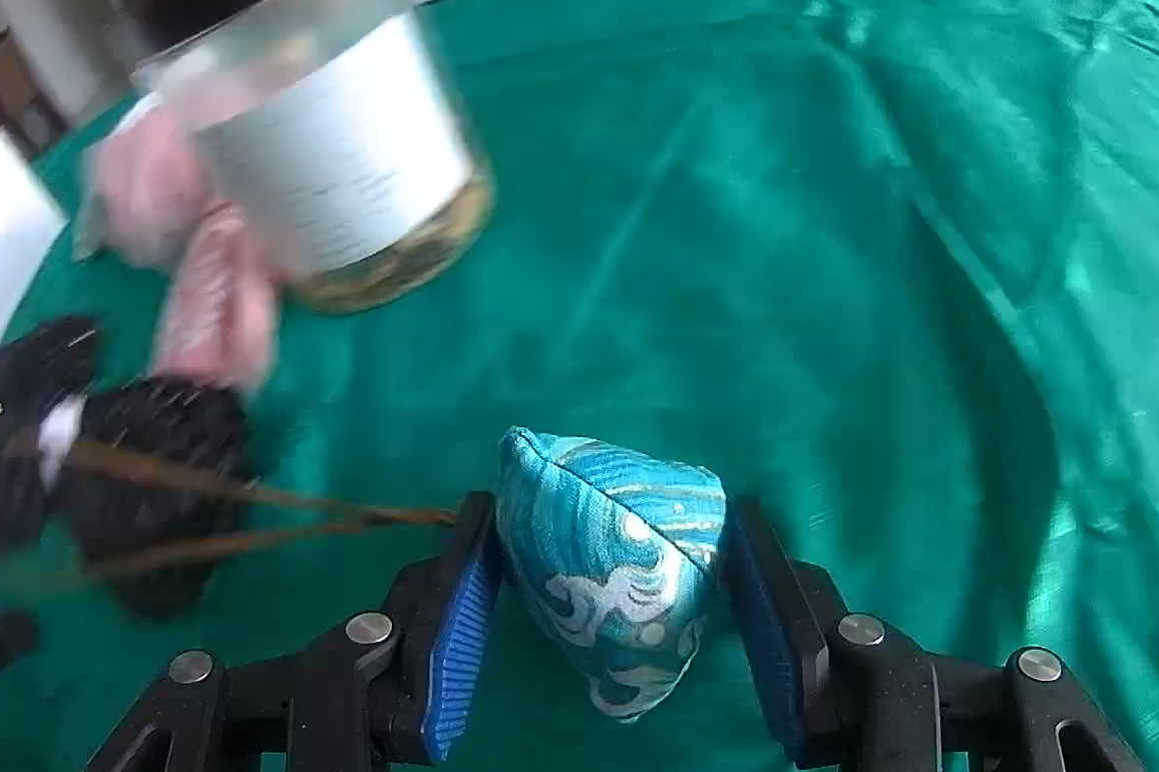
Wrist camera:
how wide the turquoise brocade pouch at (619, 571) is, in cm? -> 3.6 centimeters
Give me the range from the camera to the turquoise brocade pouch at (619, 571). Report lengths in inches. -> 3.6 inches
